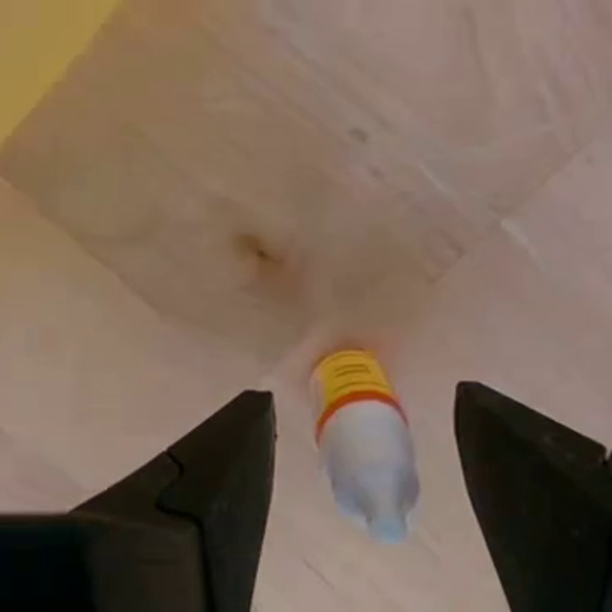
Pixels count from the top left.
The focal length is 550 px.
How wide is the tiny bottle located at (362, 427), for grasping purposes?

1.7 centimetres

